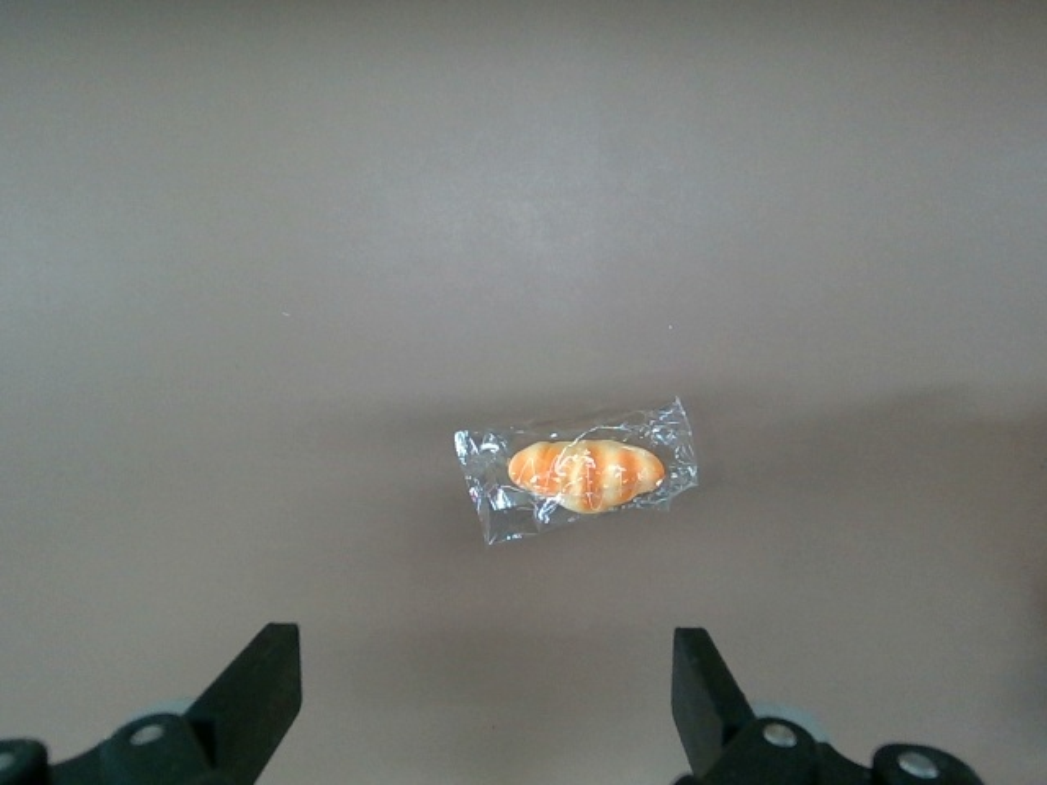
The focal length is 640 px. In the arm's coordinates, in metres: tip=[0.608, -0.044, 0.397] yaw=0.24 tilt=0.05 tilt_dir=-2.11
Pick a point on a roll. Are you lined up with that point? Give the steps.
Roll: at (584, 471)
Where the gripper would land: (527, 369)
Error right in the picture ~ 0.049 m
Error up in the picture ~ -0.082 m
Picture right, in the arm's axes = (cos(yaw), sin(yaw)) = (cos(0.24), sin(0.24)) = (0.971, 0.238)
Picture up, in the arm's axes = (-sin(yaw), cos(yaw)) = (-0.238, 0.971)
Move = error right * picture right + error up * picture up = 0.049 * (0.971, 0.238) + (-0.082) * (-0.238, 0.971) = (0.067, -0.068) m
Goal = tip + move = (0.608, -0.044) + (0.067, -0.068) = (0.675, -0.112) m
Length of the move = sqrt(0.067**2 + (-0.068)**2) = 0.095 m
Lined up (within 0.02 m)? 0.095 >= 0.02, so no
